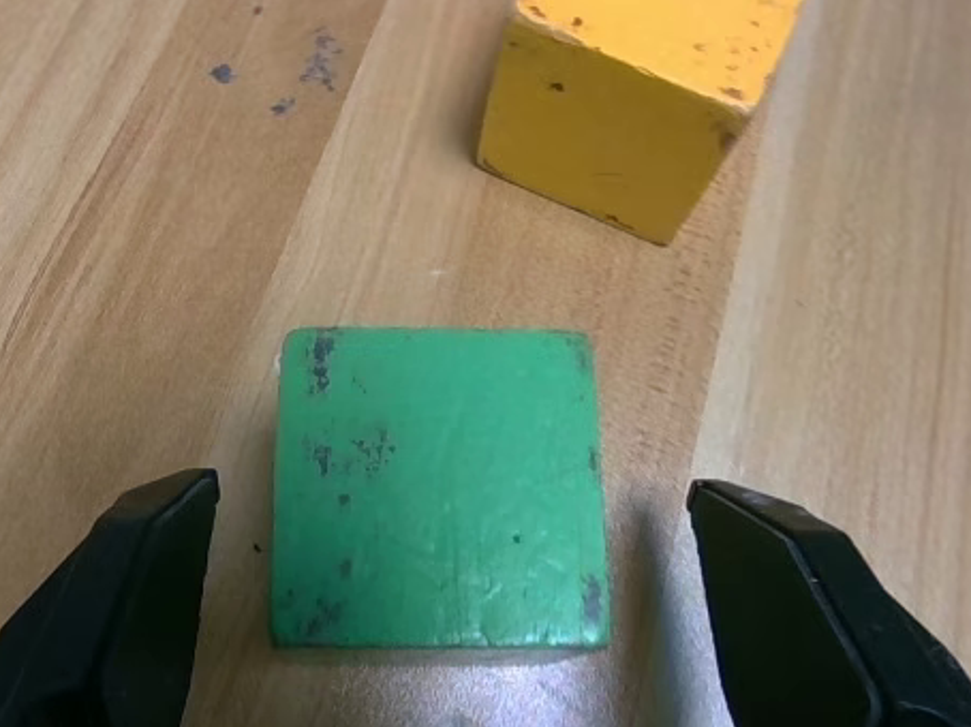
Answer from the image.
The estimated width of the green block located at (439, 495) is 0.04 m.
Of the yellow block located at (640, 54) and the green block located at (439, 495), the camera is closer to the green block.
